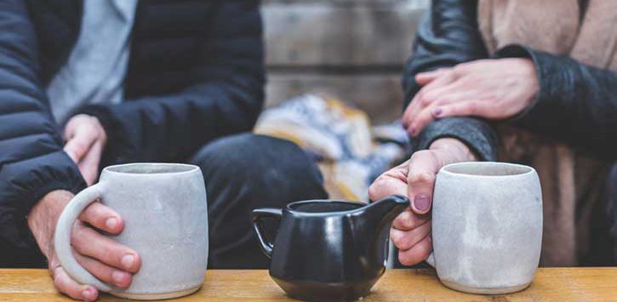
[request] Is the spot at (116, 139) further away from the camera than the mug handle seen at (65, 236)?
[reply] yes
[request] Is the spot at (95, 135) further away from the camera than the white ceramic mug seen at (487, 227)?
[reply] yes
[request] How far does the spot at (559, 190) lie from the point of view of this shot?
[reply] 115.2 cm
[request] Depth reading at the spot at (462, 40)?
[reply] 123.1 cm
